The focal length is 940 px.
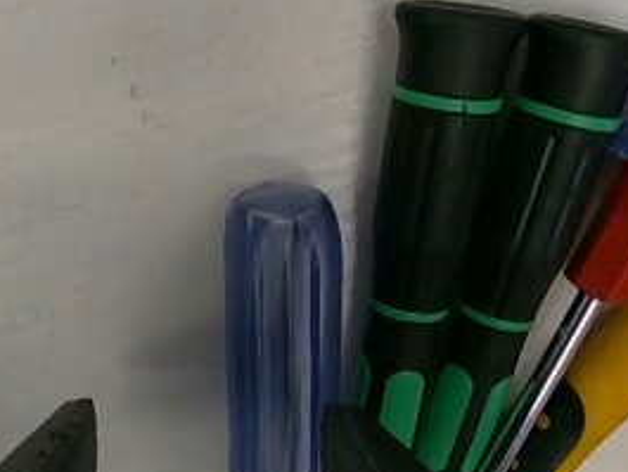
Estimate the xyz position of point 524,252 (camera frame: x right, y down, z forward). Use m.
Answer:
(0.032, 0.003, 0.149)

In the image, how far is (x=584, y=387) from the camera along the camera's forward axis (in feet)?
0.531

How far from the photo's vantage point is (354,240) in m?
0.158

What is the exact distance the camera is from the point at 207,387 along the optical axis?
0.163 meters

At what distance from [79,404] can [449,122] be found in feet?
0.232

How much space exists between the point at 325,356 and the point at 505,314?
0.030 metres

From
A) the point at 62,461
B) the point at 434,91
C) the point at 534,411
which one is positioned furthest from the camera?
the point at 534,411

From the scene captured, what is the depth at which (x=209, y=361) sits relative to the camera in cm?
16.2

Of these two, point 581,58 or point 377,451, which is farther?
point 581,58

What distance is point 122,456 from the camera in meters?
0.165

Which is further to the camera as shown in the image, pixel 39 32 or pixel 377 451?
pixel 39 32

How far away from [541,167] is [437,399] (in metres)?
0.043

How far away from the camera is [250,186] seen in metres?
0.153

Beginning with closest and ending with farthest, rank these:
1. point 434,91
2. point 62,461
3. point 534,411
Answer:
1. point 62,461
2. point 434,91
3. point 534,411

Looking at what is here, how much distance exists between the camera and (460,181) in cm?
14.4

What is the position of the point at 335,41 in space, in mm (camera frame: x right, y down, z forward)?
(3, -30, 149)

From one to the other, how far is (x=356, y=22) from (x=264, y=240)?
37mm

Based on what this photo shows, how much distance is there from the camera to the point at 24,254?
15.1cm

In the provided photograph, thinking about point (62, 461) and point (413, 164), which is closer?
point (62, 461)

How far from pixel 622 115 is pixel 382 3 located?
0.041 metres

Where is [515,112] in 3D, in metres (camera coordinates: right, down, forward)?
(0.030, -0.018, 0.146)

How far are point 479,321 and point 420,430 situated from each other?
23 millimetres

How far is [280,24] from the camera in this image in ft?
0.481
